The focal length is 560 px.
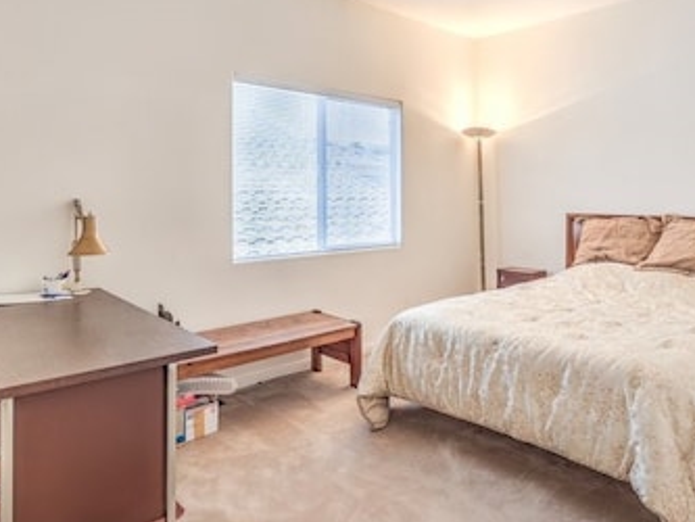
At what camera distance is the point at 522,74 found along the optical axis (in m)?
4.50

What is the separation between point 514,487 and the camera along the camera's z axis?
236cm

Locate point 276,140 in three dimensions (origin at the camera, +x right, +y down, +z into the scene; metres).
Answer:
(-0.46, -0.82, 3.71)

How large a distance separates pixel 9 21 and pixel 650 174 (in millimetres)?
3945

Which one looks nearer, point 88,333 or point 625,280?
point 88,333

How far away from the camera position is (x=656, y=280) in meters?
3.26

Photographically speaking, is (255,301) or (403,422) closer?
(403,422)

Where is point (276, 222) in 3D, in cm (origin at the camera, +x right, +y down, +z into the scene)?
(-46, -28, 378)

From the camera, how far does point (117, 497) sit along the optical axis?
1773 mm

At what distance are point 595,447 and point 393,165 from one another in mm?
2774

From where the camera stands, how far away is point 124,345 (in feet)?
6.13

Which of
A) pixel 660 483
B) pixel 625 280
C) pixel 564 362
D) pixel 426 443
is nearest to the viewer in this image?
pixel 660 483

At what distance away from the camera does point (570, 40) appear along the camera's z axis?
13.5 feet

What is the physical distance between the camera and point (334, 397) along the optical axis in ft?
11.3

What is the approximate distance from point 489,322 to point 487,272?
249 cm

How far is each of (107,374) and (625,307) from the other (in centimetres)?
248

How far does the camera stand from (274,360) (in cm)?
381

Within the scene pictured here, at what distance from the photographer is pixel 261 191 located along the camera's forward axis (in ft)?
12.1

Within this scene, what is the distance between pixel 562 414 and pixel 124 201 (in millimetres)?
2406

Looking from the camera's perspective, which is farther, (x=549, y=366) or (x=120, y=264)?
(x=120, y=264)

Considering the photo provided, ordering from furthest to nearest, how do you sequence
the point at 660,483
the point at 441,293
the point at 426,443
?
the point at 441,293, the point at 426,443, the point at 660,483

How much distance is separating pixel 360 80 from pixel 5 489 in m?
3.27

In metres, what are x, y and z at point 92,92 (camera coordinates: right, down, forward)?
(-1.31, -0.89, 2.92)
